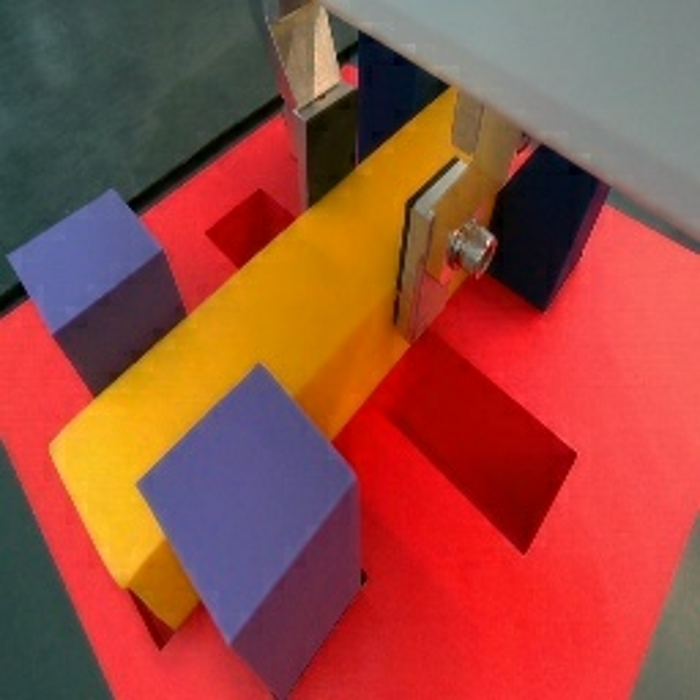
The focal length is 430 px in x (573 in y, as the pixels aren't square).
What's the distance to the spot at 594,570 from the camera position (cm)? 12.1 centimetres
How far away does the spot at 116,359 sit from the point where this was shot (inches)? 4.7 inches
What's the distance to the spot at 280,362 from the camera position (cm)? 11.3 centimetres
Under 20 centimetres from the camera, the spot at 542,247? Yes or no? yes
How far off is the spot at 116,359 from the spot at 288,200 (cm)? 11.0 centimetres
